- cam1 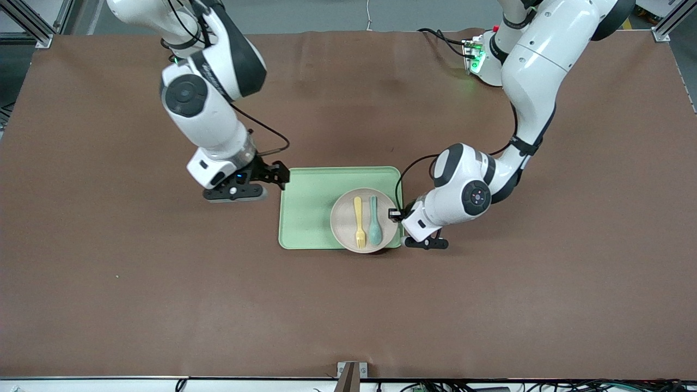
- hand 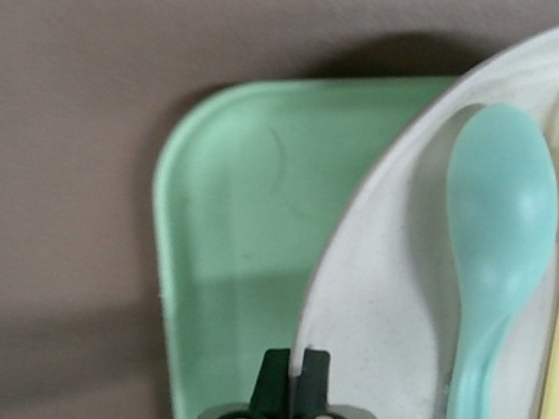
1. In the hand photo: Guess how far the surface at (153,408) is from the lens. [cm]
about 20.3 cm
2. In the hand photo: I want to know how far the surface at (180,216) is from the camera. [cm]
about 17.5 cm
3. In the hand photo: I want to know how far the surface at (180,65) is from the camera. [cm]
about 17.0 cm
